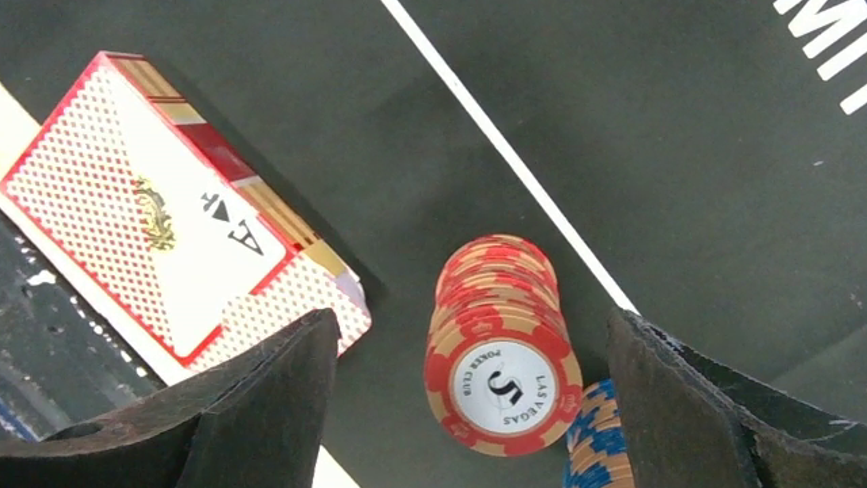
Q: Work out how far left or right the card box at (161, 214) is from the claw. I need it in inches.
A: 4.1 in to the left
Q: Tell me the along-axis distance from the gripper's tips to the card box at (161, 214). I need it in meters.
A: 0.061 m
